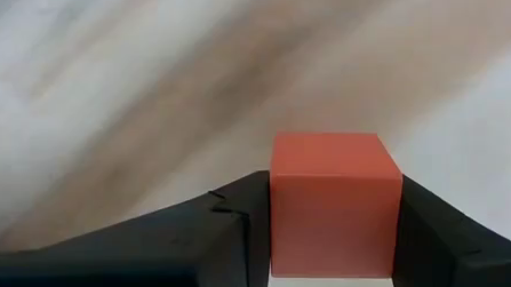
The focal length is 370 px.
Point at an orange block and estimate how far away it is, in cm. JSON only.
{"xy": [335, 172], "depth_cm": 8.6}
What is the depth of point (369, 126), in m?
0.139
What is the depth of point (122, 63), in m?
0.120
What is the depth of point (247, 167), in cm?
13.8
